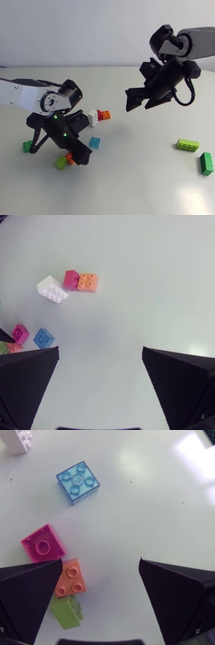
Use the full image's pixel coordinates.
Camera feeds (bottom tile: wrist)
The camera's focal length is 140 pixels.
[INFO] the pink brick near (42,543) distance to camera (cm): 11
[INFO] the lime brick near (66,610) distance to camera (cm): 11
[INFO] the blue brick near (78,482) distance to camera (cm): 12
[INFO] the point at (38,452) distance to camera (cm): 12
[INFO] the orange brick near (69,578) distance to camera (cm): 12
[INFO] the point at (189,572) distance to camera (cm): 7
